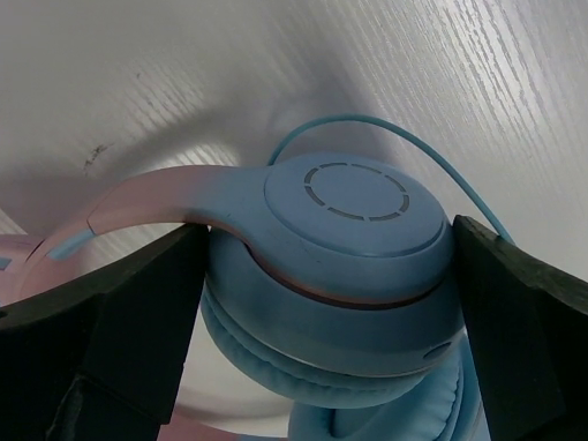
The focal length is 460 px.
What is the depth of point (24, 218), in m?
0.18
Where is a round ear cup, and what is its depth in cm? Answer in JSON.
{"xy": [300, 382], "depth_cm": 12.2}
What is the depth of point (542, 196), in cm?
19.5
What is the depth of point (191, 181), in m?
0.14
